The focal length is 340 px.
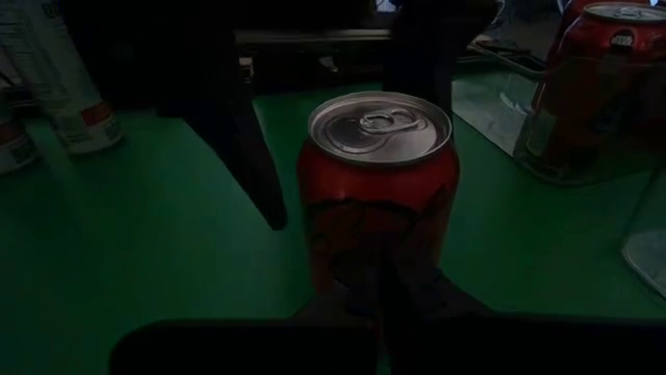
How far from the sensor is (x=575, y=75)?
24.5cm

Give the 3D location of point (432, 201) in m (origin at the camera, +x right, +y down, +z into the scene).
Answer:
(0.034, 0.004, 0.118)

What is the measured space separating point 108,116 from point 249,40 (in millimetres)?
278

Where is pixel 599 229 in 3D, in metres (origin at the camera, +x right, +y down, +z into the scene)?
(0.196, 0.030, 0.248)

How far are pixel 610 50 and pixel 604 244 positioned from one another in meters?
0.132

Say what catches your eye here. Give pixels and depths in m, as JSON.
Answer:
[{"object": "can", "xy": [380, 198], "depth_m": 0.114}]

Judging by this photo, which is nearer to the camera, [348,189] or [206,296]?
[348,189]

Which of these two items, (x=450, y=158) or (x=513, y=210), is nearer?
(x=450, y=158)

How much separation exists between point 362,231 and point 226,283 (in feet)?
0.445

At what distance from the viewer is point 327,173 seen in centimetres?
11.8

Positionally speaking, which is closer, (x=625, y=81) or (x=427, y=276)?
(x=427, y=276)

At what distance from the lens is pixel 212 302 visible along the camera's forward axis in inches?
8.25

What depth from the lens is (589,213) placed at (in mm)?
262

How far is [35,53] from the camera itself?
0.283 m

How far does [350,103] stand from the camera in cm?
14.3

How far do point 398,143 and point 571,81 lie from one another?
0.690ft

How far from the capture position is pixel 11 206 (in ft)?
0.944

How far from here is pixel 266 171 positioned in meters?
0.123
